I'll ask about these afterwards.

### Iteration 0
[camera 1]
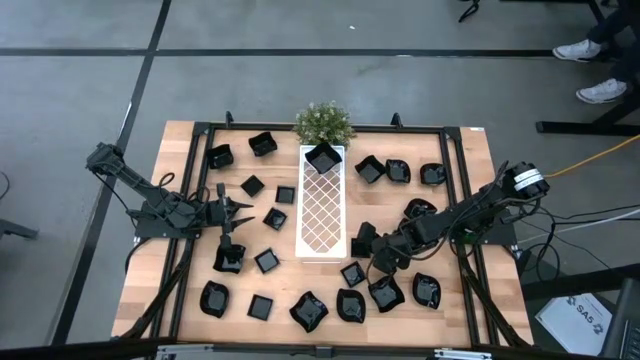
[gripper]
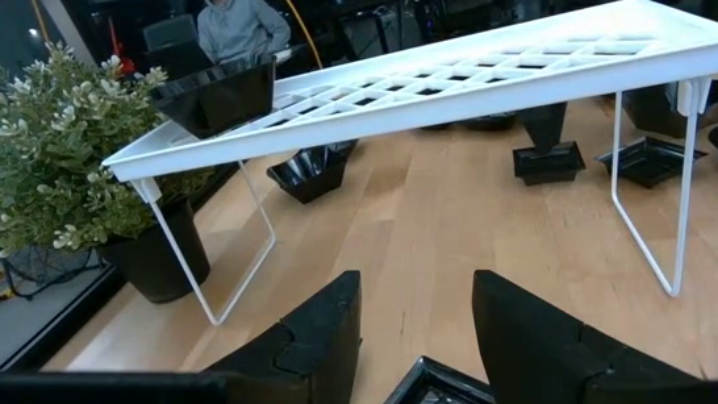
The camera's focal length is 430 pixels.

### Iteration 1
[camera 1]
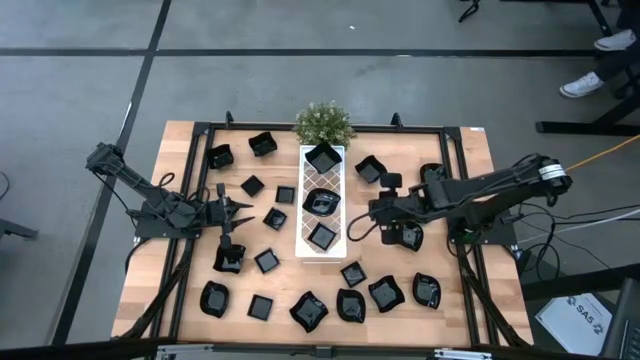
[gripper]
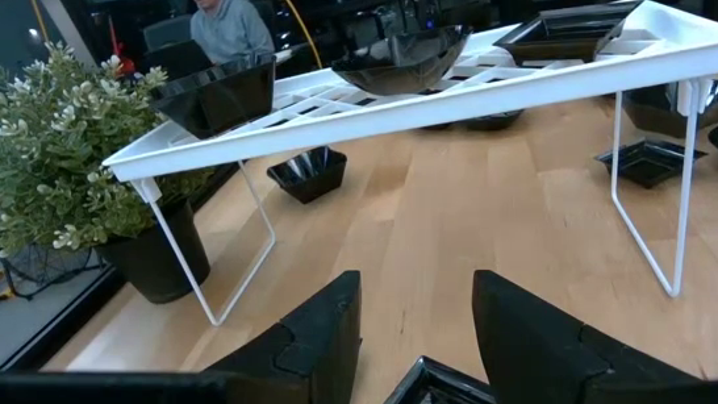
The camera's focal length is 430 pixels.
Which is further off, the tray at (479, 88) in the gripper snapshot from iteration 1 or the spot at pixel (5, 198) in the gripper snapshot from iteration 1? the spot at pixel (5, 198) in the gripper snapshot from iteration 1
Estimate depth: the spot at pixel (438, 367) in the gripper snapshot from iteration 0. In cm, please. 24.0cm
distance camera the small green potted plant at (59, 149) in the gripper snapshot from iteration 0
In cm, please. 29.5cm
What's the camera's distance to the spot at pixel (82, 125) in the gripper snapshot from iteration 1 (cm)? 29.4cm
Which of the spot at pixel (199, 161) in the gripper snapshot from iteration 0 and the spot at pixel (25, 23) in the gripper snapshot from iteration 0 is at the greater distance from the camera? the spot at pixel (25, 23) in the gripper snapshot from iteration 0
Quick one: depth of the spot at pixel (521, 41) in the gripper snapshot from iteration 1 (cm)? 24.7cm
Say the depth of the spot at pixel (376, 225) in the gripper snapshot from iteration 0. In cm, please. 42.2cm
